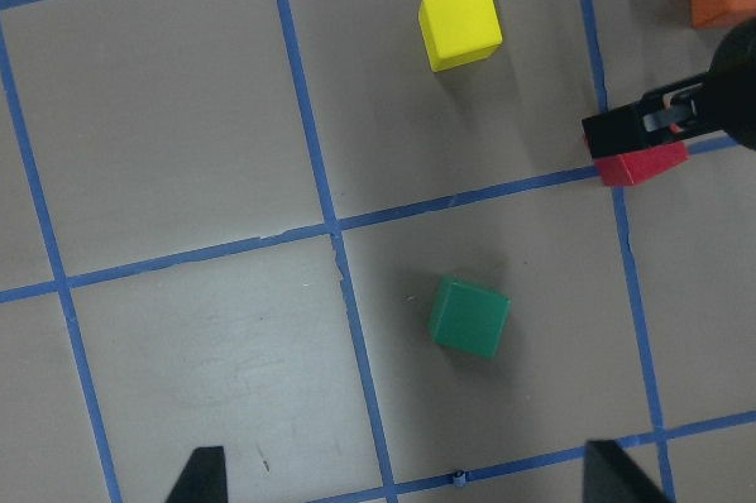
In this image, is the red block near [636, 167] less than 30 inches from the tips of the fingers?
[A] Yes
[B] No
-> A
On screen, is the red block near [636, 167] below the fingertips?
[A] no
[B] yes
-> A
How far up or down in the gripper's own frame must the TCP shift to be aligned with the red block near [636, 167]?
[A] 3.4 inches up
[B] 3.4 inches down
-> A
